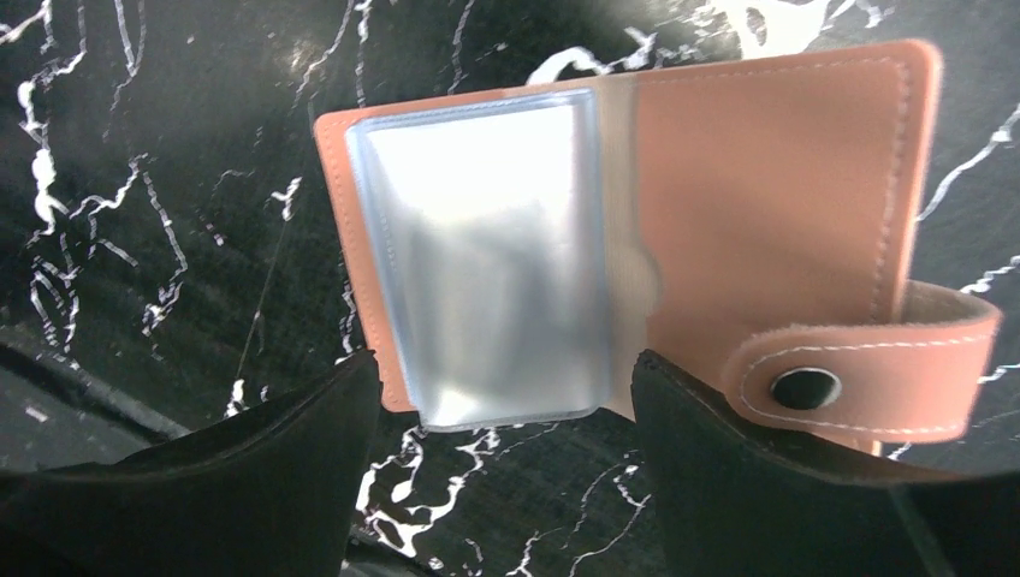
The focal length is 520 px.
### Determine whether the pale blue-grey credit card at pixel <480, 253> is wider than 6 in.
no

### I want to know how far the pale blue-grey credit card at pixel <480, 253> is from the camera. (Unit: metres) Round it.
0.15 m

